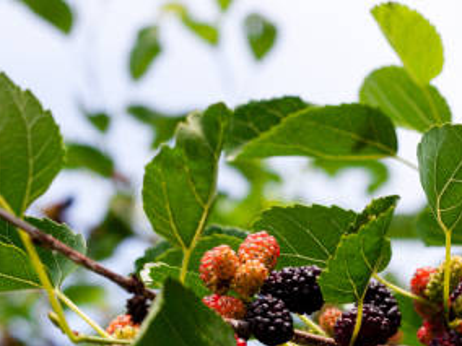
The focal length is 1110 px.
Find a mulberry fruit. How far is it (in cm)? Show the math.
Position in the image: (296, 288)
Opposite edges: (267, 280), (321, 296)
Size in the image = √((321 − 267)² + (296 − 280)²) = 56 px
Actual size ≈ 1.7 cm
Depth = focal length × actual size ÷ size in the image = 1110 × 1.7 ÷ 56 = 33.7 cm
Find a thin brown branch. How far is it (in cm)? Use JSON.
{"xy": [38, 234], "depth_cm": 28.9}
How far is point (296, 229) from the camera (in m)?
0.342
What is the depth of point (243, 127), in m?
0.402
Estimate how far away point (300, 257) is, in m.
0.351
